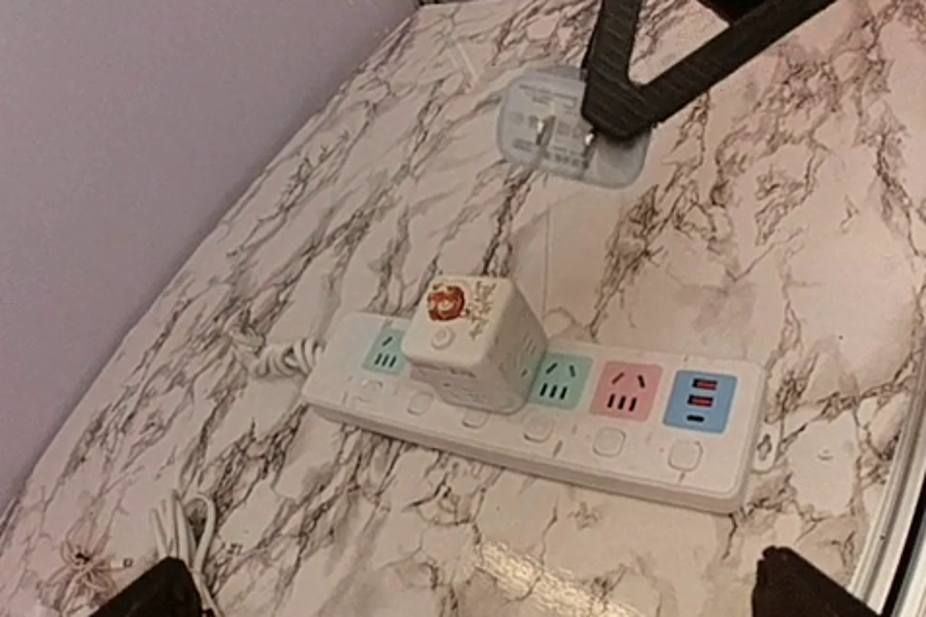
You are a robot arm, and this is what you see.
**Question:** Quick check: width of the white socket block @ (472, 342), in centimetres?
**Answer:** The white socket block @ (472, 342) measures 7.6 centimetres across.

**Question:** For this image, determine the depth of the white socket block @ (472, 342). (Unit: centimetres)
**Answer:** The white socket block @ (472, 342) has a depth from the camera of 33.5 centimetres.

